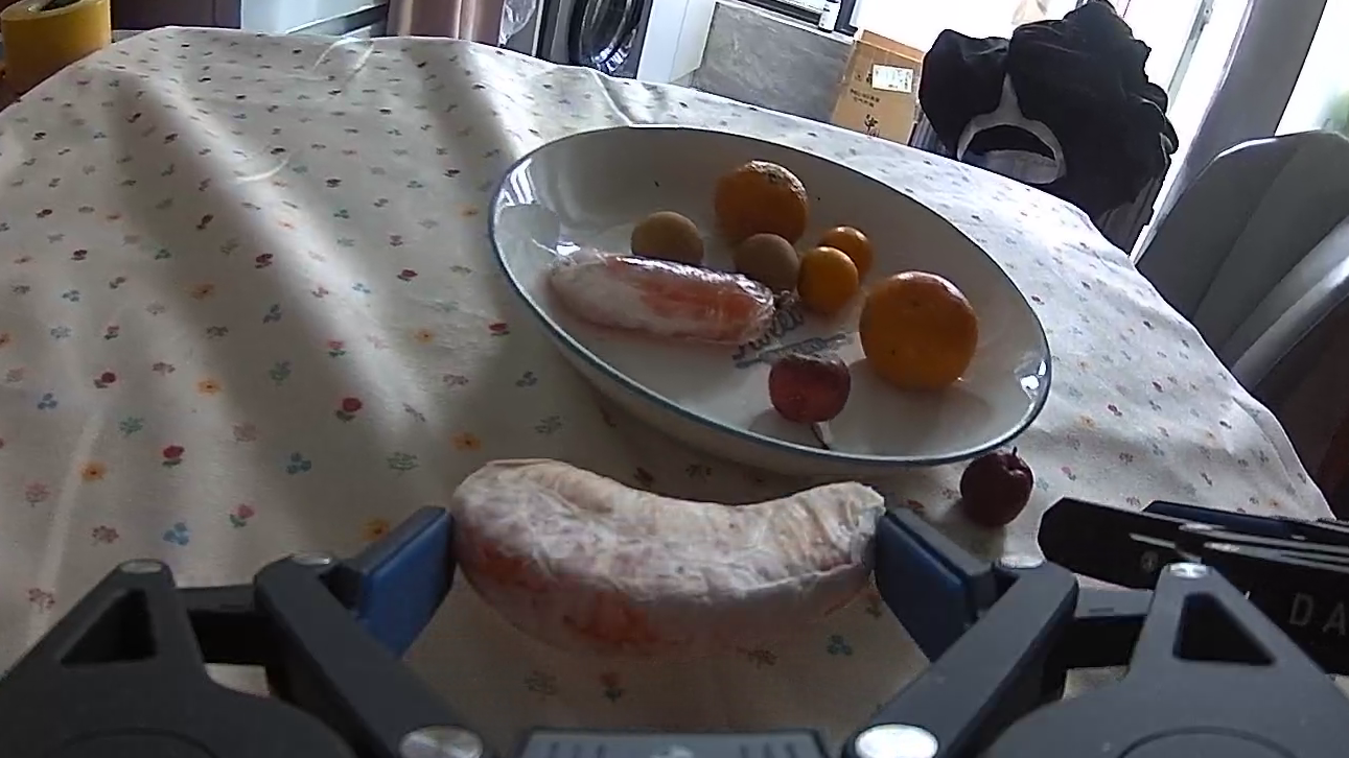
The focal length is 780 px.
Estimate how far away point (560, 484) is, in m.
0.129
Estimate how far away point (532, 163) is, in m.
0.280
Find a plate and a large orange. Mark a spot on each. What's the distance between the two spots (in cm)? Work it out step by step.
Plate: pixel (577, 192), depth ≈ 29.6 cm
Large orange: pixel (920, 329), depth ≈ 25.7 cm
Difference across the image ≈ 13.2 cm
Depth difference = 29.6 - 25.7 = 3.9 cm
Straight-line distance = sqrt(difference across the image^2 + depth difference^2) = sqrt(13.2^2 + 3.9^2) = 13.8 cm
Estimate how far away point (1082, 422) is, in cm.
29.0
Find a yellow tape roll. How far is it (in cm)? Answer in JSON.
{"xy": [61, 27], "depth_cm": 33.3}
